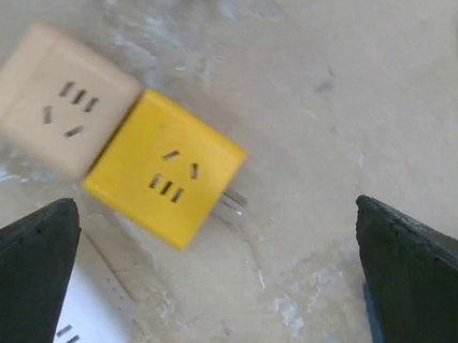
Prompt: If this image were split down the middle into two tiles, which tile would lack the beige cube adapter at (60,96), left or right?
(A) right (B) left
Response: A

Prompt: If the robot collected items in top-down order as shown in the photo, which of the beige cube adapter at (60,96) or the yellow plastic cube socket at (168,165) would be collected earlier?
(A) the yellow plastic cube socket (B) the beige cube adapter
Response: B

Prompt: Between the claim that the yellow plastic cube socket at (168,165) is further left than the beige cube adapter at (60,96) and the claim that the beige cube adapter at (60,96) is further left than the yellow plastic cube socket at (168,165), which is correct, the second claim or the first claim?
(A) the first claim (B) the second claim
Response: B

